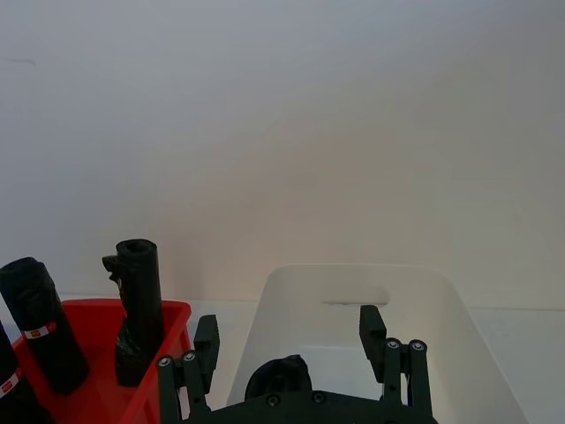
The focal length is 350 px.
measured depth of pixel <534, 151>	38.4 cm
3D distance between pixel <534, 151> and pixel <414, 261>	18.8 cm
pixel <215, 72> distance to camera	39.8 cm
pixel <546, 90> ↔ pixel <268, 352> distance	39.6 cm
